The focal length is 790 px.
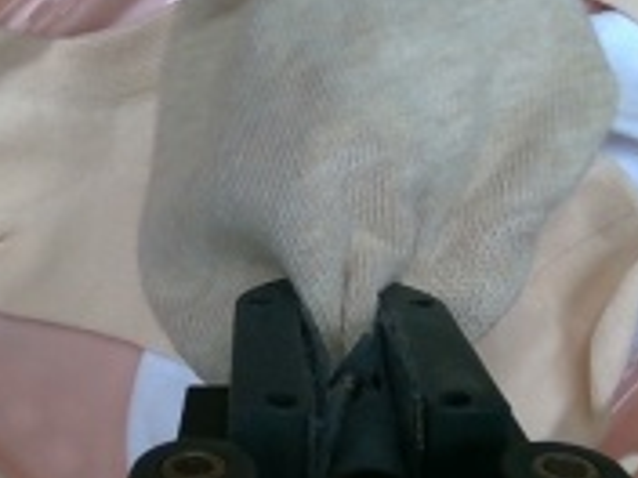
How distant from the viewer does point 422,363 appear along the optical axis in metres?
0.08

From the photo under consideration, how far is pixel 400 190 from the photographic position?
0.10m

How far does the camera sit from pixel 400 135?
0.323 ft

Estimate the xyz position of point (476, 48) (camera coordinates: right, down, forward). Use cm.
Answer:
(2.0, -2.4, 10.3)

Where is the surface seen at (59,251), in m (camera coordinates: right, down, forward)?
(-0.066, 0.003, 0.196)

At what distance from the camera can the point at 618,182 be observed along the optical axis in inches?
7.29

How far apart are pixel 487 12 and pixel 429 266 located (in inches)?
1.29

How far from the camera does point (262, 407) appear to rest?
76mm

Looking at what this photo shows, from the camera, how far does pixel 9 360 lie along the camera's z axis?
0.19 m

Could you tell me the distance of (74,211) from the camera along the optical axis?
19.8 centimetres

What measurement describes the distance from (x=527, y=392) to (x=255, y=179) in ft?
0.37

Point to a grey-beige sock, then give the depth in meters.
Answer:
[389,92], 0.099 meters

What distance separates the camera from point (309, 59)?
0.10 meters

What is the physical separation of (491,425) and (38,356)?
0.15 metres

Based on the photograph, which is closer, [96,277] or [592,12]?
[96,277]

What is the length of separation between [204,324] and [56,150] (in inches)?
4.21

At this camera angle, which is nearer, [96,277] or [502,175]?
[502,175]

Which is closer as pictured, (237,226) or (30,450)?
(237,226)
